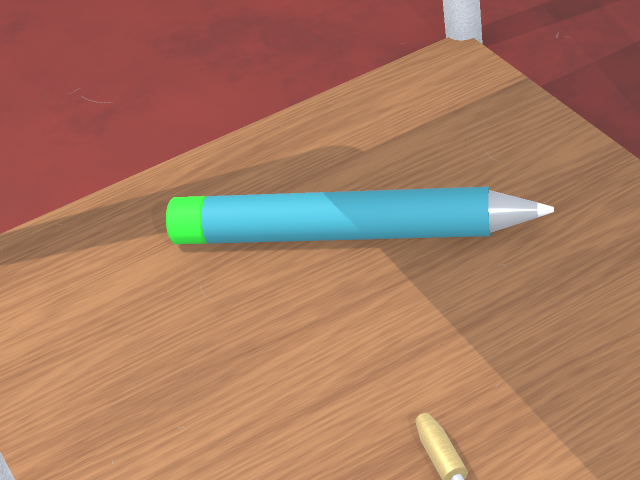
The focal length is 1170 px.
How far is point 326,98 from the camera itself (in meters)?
0.504

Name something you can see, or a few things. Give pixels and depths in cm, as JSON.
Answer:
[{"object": "marker", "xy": [346, 215], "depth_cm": 42.2}]

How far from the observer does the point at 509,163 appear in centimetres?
45.3

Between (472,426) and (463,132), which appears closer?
(472,426)

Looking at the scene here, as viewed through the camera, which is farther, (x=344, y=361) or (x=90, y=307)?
(x=90, y=307)

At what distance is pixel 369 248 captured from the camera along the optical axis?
16.90 inches

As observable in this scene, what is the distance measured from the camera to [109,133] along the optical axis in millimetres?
521

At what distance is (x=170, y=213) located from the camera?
435 millimetres

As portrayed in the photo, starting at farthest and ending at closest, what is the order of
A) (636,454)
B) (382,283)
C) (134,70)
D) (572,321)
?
(134,70) > (382,283) > (572,321) > (636,454)

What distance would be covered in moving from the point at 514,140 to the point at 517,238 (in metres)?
0.057

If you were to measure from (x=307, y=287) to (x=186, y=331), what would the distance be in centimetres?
4.6

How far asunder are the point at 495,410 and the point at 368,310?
6.2 centimetres

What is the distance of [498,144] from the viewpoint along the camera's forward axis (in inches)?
18.24

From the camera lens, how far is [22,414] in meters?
0.394

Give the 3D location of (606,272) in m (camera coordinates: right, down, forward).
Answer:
(0.098, 0.011, 0.402)

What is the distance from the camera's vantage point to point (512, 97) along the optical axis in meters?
0.485

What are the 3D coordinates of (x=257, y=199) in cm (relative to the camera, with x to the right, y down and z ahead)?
(-2.3, -1.5, 43.1)

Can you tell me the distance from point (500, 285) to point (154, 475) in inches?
5.27
